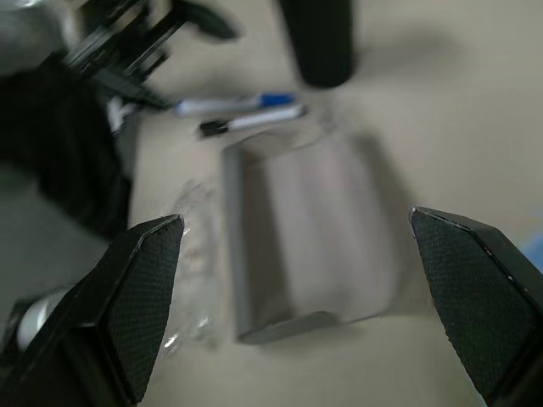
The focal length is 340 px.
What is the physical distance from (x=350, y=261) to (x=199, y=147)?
0.576 feet

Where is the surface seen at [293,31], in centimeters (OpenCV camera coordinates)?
(2.3, -14.5, 28.2)

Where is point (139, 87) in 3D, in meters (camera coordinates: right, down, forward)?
(-0.101, -0.092, 0.266)

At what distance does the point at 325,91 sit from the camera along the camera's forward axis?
31.3cm

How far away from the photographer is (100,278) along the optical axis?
0.213ft

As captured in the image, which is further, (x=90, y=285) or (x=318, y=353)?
(x=318, y=353)

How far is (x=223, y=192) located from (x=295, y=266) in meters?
0.091

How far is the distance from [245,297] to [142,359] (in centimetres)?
15.3

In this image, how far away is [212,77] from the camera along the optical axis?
0.371 meters

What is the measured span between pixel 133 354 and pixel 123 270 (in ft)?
0.055

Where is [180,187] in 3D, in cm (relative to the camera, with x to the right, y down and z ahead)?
(-7.4, -1.3, 29.0)

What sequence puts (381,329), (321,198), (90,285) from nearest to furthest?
(90,285) → (381,329) → (321,198)

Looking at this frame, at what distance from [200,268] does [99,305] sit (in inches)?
7.28

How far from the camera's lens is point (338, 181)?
0.253 metres

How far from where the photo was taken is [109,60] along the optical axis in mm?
260

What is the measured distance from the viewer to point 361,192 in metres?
0.244

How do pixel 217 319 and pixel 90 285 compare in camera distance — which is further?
pixel 217 319

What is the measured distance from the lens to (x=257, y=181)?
271 millimetres

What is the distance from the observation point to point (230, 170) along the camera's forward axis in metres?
0.278

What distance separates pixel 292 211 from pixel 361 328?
0.094 m

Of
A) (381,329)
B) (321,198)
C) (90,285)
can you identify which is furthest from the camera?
(321,198)

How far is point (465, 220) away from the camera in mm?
80
